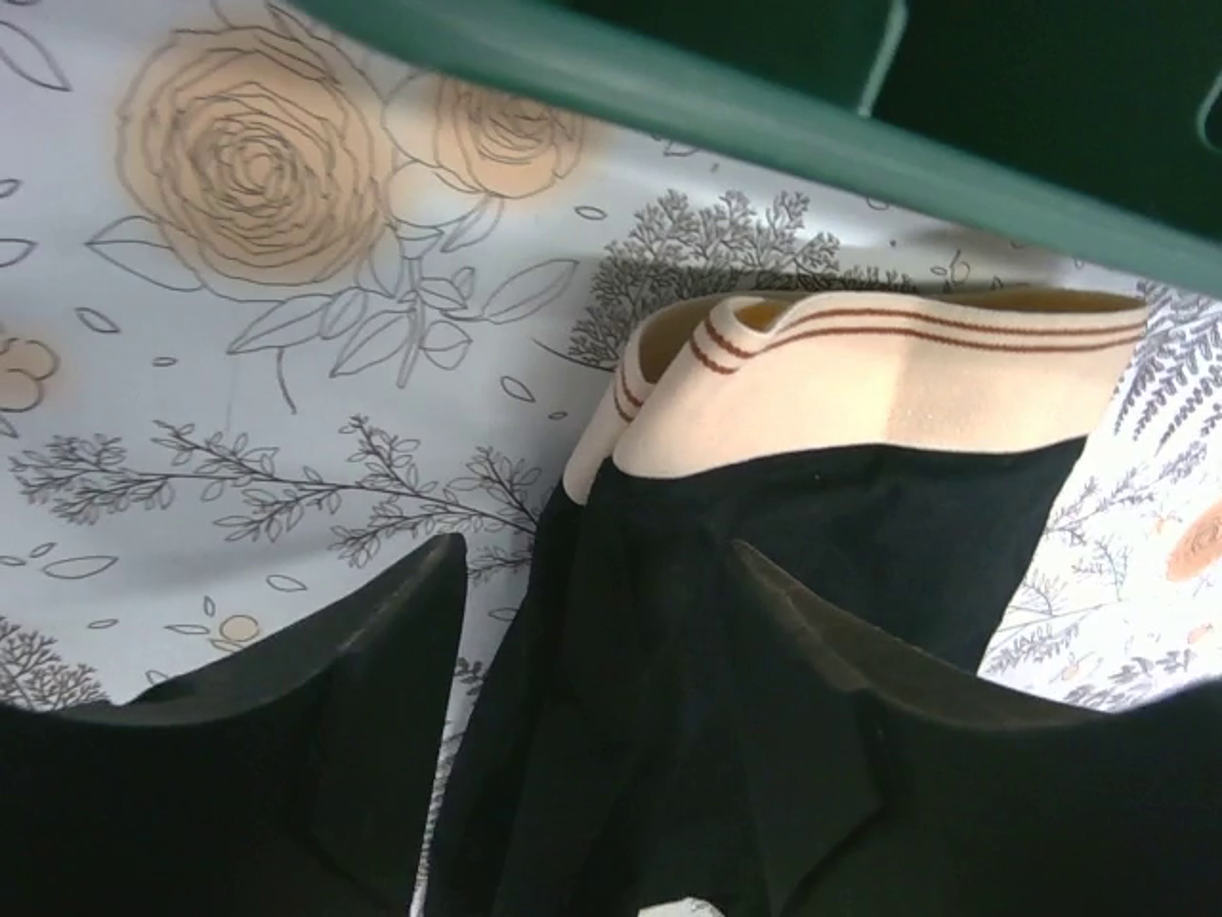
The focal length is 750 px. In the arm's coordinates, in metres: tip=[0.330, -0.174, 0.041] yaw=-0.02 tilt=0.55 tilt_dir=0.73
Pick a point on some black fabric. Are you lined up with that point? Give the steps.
Black fabric: pixel (898, 562)
Spot straight below the gripper: (560, 515)
Offset right in the picture ~ 0.090 m
Offset up in the picture ~ -0.030 m
Picture right, in the arm's axes = (cos(yaw), sin(yaw)) = (cos(-0.02), sin(-0.02)) = (1.000, -0.020)
Picture up, in the arm's axes = (-sin(yaw), cos(yaw)) = (0.020, 1.000)
Move = offset right * picture right + offset up * picture up = 0.090 * (1.000, -0.020) + (-0.030) * (0.020, 1.000) = (0.089, -0.032) m
Goal = tip + move = (0.330, -0.174) + (0.089, -0.032) = (0.419, -0.206) m
Length of the move = sqrt(0.089**2 + (-0.032)**2) = 0.095 m
Lined up (within 0.02 m)? 0.095 >= 0.02, so no
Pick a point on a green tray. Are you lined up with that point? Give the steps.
Green tray: pixel (1041, 123)
Spot straight below the gripper: (560, 515)
Offset right in the picture ~ 0.058 m
Offset up in the picture ~ 0.080 m
Picture right, in the arm's axes = (cos(yaw), sin(yaw)) = (cos(-0.02), sin(-0.02)) = (1.000, -0.020)
Picture up, in the arm's axes = (-sin(yaw), cos(yaw)) = (0.020, 1.000)
Move = offset right * picture right + offset up * picture up = 0.058 * (1.000, -0.020) + 0.080 * (0.020, 1.000) = (0.060, 0.079) m
Goal = tip + move = (0.330, -0.174) + (0.060, 0.079) = (0.390, -0.095) m
Length of the move = sqrt(0.060**2 + 0.079**2) = 0.099 m
Lined up (within 0.02 m)? 0.099 >= 0.02, so no
